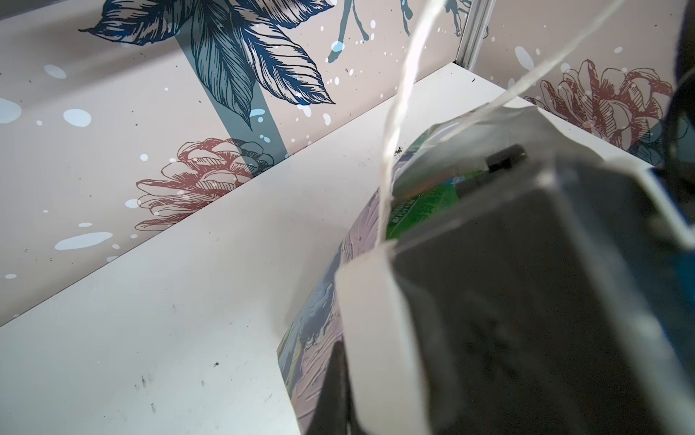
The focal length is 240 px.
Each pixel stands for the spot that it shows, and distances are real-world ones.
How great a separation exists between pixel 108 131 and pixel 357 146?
0.41 metres

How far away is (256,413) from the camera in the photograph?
0.30 meters

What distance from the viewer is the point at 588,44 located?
1.596 feet

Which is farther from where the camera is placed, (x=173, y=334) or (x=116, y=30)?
(x=173, y=334)

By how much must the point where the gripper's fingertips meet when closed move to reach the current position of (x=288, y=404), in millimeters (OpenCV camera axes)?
(-73, 175, 211)

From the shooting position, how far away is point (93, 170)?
352 millimetres

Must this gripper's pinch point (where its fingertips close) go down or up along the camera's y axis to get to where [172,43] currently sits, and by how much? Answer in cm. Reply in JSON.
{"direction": "up", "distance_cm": 26.2}

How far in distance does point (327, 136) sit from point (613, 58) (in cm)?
57.5

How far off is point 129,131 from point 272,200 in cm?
22.7

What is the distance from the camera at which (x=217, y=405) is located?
1.022ft

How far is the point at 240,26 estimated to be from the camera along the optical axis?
359 mm

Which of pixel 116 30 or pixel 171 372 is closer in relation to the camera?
pixel 116 30

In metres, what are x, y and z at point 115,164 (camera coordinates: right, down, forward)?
(-0.345, -0.067, 0.365)

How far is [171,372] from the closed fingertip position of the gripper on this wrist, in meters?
0.37

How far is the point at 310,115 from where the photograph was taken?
20.61 inches

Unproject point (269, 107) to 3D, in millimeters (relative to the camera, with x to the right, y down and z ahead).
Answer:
(-144, -185, 460)

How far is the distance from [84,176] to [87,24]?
0.19 metres

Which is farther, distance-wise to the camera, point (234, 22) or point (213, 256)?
point (213, 256)

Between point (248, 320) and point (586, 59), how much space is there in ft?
2.59

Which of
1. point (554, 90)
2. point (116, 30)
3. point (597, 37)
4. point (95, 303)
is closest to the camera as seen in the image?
point (116, 30)

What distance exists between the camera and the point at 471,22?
62.8cm

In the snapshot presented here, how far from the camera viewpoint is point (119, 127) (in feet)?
1.13

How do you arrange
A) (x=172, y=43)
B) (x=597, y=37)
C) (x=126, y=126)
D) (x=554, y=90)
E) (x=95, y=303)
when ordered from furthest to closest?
(x=554, y=90), (x=597, y=37), (x=95, y=303), (x=126, y=126), (x=172, y=43)

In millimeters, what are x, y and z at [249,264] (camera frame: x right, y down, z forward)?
(-161, 80, 408)

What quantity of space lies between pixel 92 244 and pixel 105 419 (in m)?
0.25

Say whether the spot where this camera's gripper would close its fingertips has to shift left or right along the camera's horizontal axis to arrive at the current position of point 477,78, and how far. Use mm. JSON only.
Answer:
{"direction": "right", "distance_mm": 339}

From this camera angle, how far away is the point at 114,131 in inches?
13.43
